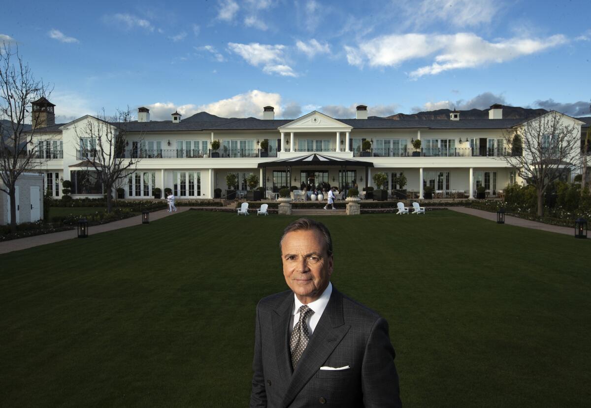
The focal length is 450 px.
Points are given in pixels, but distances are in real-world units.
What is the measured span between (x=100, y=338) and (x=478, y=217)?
72.3 feet

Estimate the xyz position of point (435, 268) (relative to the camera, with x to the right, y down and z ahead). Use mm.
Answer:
(3187, 1467, 10203)

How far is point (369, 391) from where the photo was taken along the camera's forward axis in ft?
7.07

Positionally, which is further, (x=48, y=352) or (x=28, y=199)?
(x=28, y=199)

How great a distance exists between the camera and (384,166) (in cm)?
4053

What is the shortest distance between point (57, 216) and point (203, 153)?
69.7 feet

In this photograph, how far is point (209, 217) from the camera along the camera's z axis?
84.0 ft

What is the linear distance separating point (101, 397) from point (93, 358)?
3.25 ft

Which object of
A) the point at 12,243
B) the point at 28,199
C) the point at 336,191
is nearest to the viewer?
the point at 12,243

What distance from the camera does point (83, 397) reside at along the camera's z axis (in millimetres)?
4293

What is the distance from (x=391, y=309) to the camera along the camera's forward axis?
23.0 feet

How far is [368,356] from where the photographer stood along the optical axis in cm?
216

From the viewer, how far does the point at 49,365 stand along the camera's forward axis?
4.99 m

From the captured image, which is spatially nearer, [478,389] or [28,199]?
[478,389]

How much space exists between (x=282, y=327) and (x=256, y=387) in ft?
1.36

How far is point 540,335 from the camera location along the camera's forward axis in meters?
5.85

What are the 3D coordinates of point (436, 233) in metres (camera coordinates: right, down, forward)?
(5.43, 1.12, 17.31)

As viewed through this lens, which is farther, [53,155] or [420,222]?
[53,155]

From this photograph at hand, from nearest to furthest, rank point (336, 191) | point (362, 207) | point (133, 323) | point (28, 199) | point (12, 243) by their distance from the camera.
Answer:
point (133, 323) < point (12, 243) < point (28, 199) < point (362, 207) < point (336, 191)

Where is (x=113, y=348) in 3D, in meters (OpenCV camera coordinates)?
(-2.21, 1.76, 5.46)

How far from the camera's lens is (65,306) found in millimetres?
7234

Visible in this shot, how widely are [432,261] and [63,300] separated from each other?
818cm

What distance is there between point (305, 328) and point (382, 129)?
137 feet
